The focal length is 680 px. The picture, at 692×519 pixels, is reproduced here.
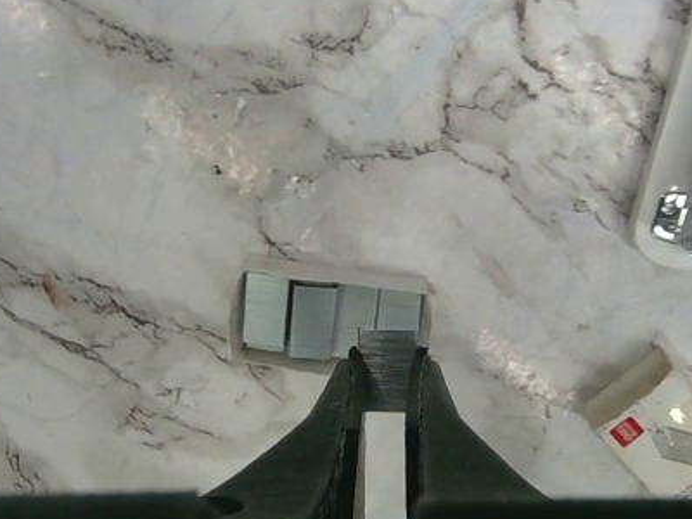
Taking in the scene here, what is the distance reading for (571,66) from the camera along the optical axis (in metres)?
0.182

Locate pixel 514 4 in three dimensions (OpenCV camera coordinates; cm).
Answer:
(4.5, -6.8, 17.9)

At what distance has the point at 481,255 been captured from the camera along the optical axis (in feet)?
0.658

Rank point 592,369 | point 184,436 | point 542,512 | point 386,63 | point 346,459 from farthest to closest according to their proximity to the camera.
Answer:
point 184,436, point 592,369, point 386,63, point 346,459, point 542,512

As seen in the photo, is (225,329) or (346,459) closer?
(346,459)

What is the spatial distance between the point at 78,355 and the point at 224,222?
0.220 feet

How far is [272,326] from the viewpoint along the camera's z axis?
20.2cm

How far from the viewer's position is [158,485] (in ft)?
0.782

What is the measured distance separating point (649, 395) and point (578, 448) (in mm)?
37

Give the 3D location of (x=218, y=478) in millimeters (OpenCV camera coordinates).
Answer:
(-43, 75, 235)

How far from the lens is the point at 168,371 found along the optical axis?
0.224m

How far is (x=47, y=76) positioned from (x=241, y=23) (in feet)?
0.185

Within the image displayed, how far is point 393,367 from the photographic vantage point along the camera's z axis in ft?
0.475

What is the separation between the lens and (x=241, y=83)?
0.193 metres

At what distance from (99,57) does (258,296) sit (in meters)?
0.078

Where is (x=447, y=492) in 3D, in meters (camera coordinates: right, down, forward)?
(0.012, 0.027, 0.077)

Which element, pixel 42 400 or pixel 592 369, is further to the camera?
pixel 42 400

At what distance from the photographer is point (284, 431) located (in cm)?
22.7

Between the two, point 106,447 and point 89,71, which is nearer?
point 89,71

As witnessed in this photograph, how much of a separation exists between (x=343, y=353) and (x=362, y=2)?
99mm

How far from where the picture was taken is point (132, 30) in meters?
0.192

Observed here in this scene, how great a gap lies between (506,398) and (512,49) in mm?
107

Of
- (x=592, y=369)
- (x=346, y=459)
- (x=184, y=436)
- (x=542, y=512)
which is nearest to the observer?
(x=542, y=512)
